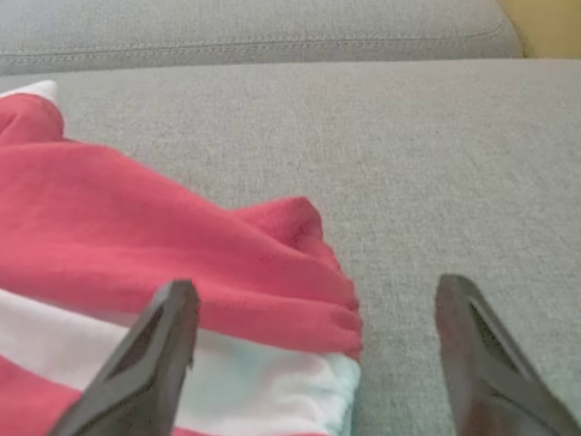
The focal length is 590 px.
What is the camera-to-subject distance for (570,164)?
26.6cm

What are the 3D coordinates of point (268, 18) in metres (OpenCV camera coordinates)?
(-0.019, -0.182, 0.548)

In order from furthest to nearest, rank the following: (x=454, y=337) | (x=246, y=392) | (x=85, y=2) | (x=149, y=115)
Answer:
1. (x=85, y=2)
2. (x=149, y=115)
3. (x=246, y=392)
4. (x=454, y=337)

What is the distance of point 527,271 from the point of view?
8.13 inches

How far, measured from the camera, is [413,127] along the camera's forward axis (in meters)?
0.294

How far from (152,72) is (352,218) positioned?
213mm

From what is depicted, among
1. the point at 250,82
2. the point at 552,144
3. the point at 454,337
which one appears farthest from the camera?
the point at 250,82

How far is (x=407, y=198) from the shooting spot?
242 millimetres

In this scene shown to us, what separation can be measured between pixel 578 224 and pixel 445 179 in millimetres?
56

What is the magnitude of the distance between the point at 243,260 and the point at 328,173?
0.109 metres

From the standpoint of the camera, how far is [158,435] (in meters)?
0.085

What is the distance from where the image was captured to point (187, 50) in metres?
0.536

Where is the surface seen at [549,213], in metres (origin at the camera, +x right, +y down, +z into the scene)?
(0.104, -0.002, 0.233)

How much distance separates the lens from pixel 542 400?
0.076 m

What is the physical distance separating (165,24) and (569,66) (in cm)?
34.4

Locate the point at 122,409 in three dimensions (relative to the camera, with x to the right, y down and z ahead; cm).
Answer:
(-2.3, 2.6, 7.9)

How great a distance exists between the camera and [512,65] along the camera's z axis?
38.7cm

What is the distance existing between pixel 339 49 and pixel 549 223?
13.76 inches

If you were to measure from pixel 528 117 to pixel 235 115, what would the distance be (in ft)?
0.502

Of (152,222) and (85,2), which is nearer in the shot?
(152,222)

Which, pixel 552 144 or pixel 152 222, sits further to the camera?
pixel 552 144

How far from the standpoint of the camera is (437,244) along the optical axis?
0.712 feet

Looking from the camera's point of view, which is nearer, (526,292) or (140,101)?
(526,292)
